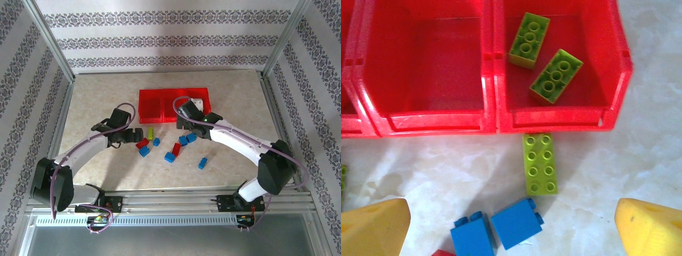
After a 160 millimeters push forward along its pointing axis, is the end effector still shy of the containers located at (490, 115)? Reply YES or NO. NO
Please report the left/right offset of the containers located at (490, 115) from the gripper. Answer in mm. From here, 20 millimeters to the left.
